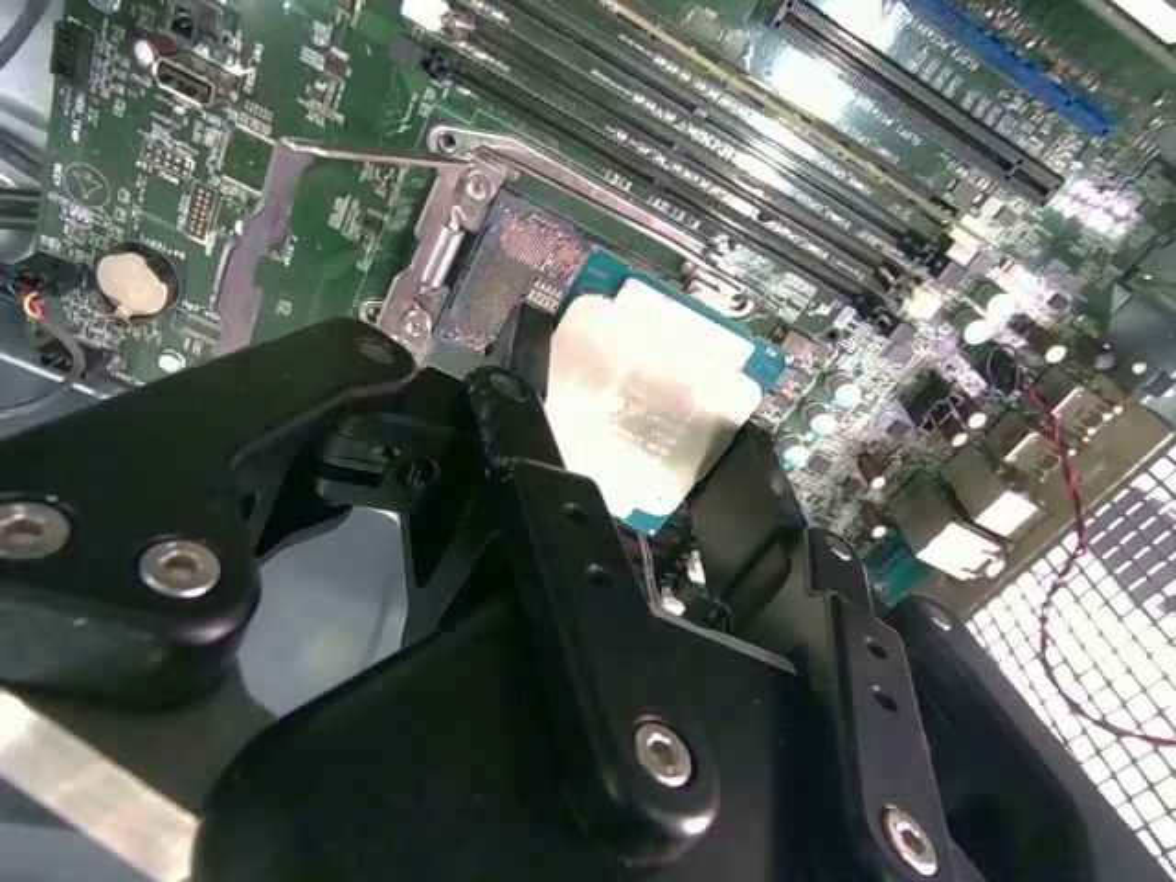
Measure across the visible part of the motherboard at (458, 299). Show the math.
Actual size ≈ 32.4 cm
Edge pixels: (59, 299), (1123, 299)
Apparent size = 1123 - 59 = 1064 px
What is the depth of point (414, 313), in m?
0.22
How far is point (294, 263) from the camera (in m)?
0.21
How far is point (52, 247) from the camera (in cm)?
21.2
